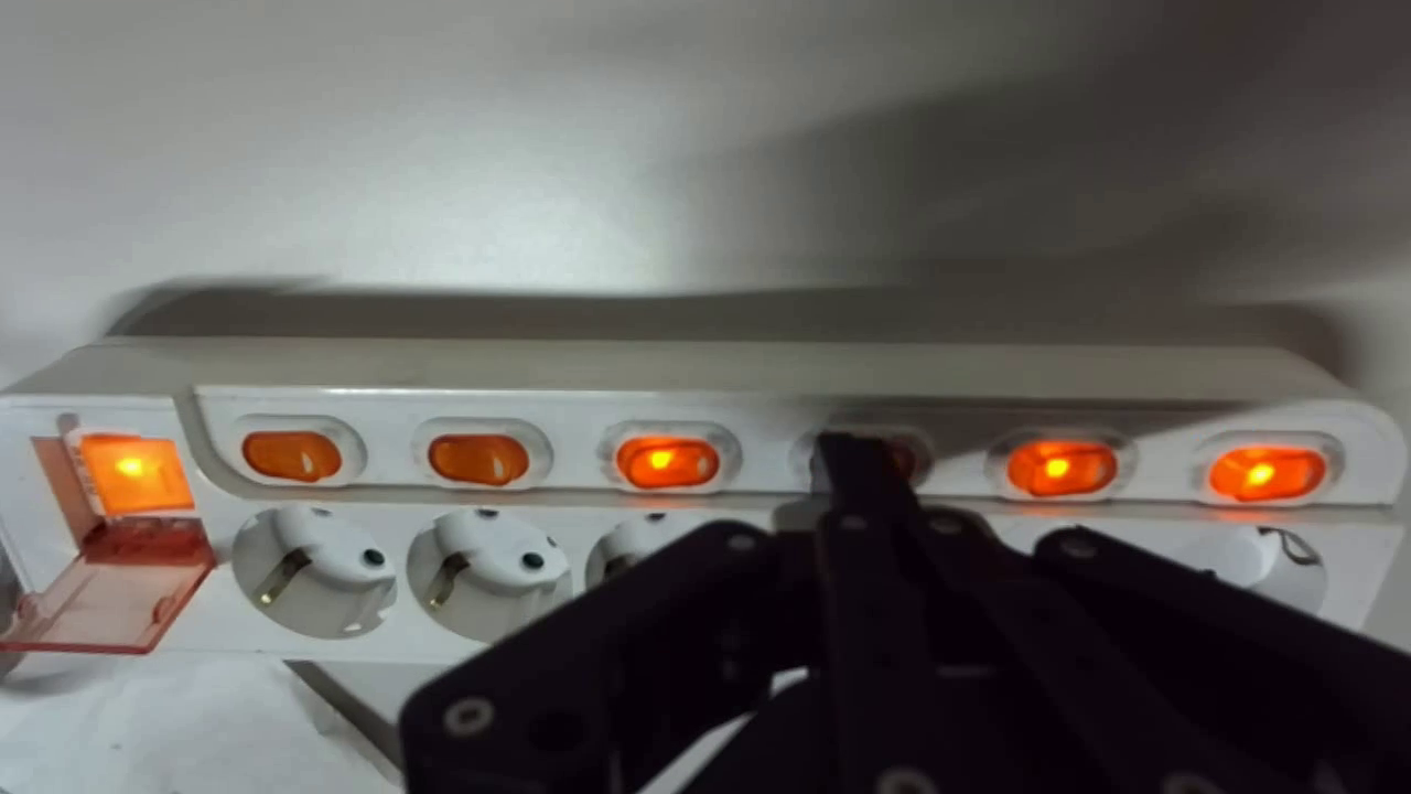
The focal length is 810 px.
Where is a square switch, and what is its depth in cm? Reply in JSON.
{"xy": [135, 474], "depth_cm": 18.7}
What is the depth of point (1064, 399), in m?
0.167
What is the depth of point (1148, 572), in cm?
11.4
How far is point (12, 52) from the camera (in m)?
0.182
